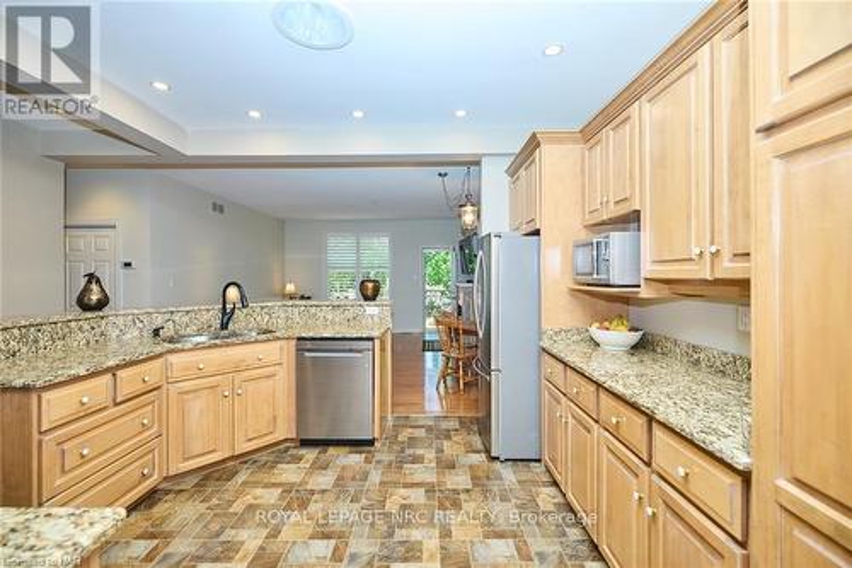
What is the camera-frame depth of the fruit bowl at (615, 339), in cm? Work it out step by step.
Edges: (587, 330), (642, 334)
Physical size across the view: about 33.8 cm
Apparent size = sqrt((642 - 587)^2 + (334 - 330)^2) = 55 px
Focal length: about 420 px
Depth = focal length * physical size / apparent size = 420 * 33.8 / 55 = 258.1 cm
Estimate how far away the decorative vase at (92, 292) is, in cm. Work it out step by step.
Edges: (92, 272), (92, 312)
Physical size across the view: about 26.8 cm
Apparent size = 312 - 272 = 40 px
Depth = focal length * physical size / apparent size = 420 * 26.8 / 40 = 281.4 cm
